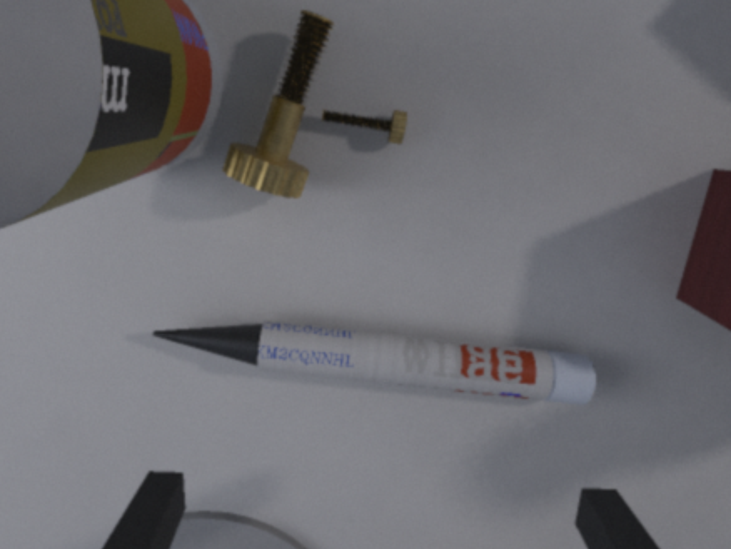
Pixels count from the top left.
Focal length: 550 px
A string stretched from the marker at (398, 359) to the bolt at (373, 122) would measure 7.3 centimeters.
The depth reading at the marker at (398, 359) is 17.4 centimeters.
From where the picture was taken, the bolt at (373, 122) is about 16.1 centimeters away.
